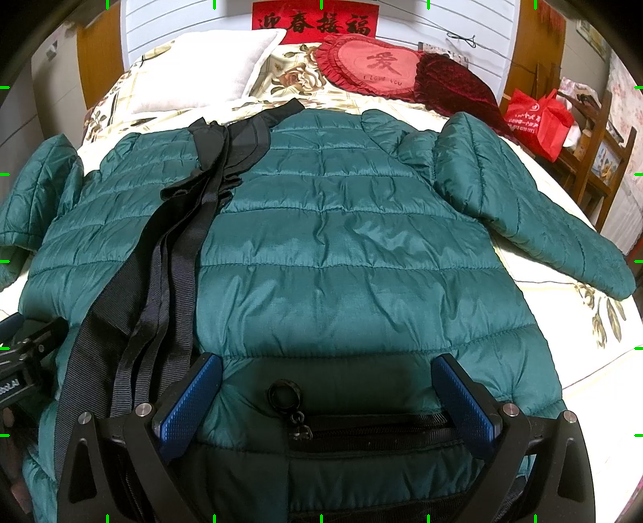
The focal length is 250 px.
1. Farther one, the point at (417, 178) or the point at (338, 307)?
point at (417, 178)
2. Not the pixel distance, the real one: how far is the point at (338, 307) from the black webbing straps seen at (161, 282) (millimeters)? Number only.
91
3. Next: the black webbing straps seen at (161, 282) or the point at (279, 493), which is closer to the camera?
point at (279, 493)
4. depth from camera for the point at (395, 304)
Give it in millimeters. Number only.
116
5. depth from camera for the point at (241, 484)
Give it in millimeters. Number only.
64
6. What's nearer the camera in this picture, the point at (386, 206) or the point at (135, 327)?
point at (135, 327)
